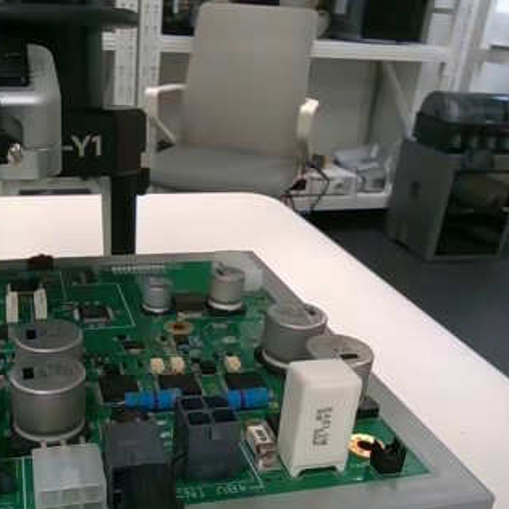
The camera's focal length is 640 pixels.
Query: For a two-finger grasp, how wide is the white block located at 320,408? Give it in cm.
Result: 1.6 cm
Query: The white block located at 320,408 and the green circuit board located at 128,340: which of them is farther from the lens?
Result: the green circuit board
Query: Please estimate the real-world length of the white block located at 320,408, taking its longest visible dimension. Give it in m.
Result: 0.024 m
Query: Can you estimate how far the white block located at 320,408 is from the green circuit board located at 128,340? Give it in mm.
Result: 81 mm
